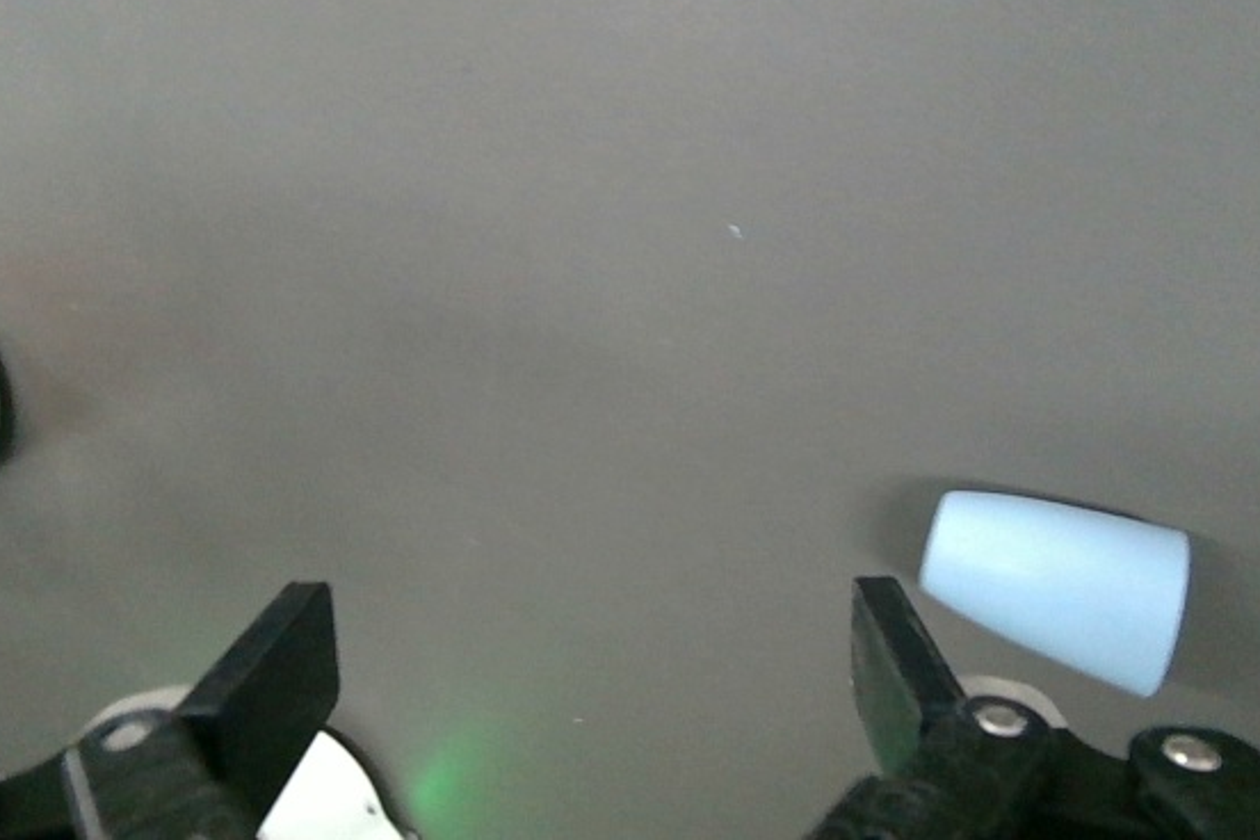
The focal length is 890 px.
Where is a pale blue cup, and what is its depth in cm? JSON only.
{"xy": [1085, 587], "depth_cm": 39.0}
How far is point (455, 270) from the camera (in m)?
0.558
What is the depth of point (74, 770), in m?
0.099
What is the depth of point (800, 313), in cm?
48.3
